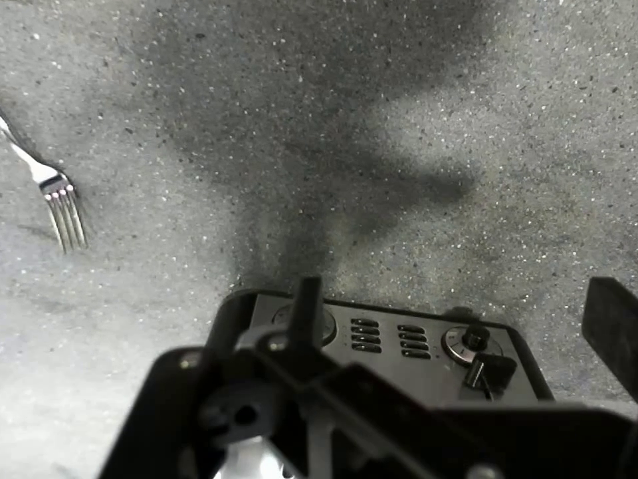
Between the spot at 110,312 and the fork @ 54,176, the one that lies farther from the camera is the spot at 110,312.
The camera sees the spot at 359,416 at a depth of 3.3in.
Measured point to point, the spot at 399,237 and the fork @ 54,176 are 10.5in apart.
